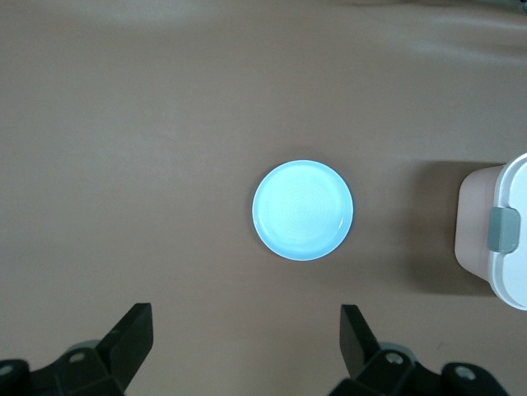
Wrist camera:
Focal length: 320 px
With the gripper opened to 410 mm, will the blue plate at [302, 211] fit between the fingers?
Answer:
yes
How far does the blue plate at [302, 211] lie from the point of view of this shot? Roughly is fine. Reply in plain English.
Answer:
604 mm or so.
